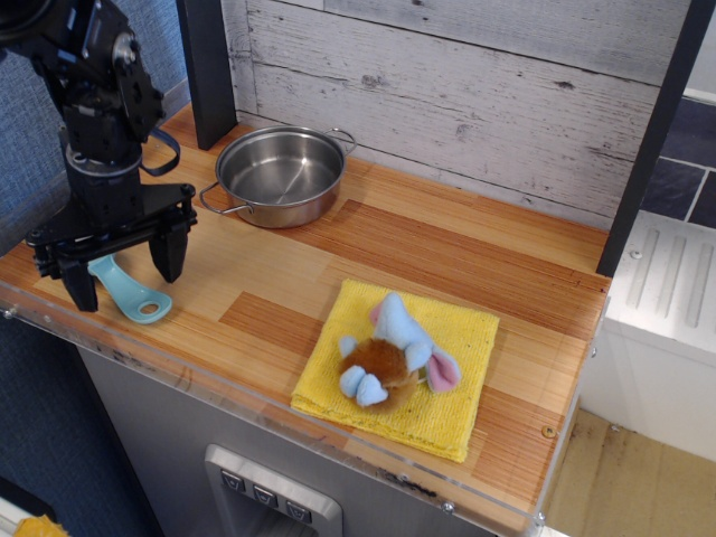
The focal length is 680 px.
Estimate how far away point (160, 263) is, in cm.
46.4
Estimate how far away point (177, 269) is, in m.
0.455
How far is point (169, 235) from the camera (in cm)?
42.9
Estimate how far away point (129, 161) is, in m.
0.373
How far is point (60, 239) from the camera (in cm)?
38.8
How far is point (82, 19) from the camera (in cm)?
29.8
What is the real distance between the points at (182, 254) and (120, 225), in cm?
5.6
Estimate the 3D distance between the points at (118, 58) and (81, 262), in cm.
13.3
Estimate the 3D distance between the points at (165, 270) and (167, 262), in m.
0.013
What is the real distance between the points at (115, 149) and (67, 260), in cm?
7.9
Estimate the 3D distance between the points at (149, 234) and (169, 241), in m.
0.013
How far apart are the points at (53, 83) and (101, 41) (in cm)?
5.3
